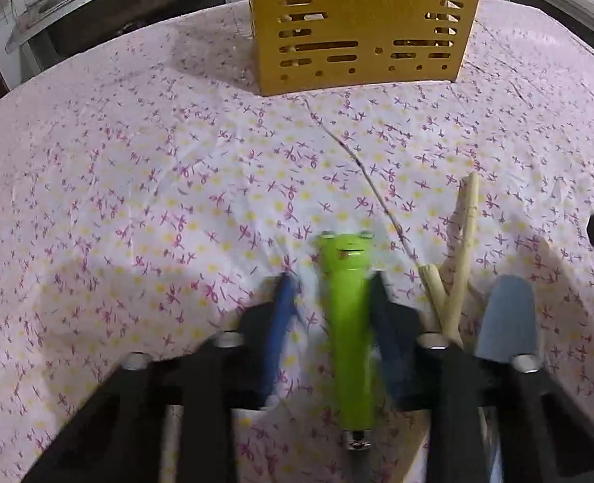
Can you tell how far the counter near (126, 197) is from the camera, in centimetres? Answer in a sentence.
The camera sees the counter near (126, 197) at a depth of 15.1 centimetres.
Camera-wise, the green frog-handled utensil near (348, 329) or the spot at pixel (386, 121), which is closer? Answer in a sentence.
Of the green frog-handled utensil near (348, 329) and the spot at pixel (386, 121), the one in front from the camera's view is the green frog-handled utensil near (348, 329).
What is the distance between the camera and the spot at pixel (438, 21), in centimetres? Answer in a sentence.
The distance from the camera to the spot at pixel (438, 21) is 15.1 centimetres.
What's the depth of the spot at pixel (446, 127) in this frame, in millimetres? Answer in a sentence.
In camera coordinates, the spot at pixel (446, 127) has a depth of 167 millimetres.
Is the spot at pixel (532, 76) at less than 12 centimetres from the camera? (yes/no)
no
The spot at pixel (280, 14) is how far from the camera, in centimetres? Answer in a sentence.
The camera is separated from the spot at pixel (280, 14) by 14.1 centimetres.
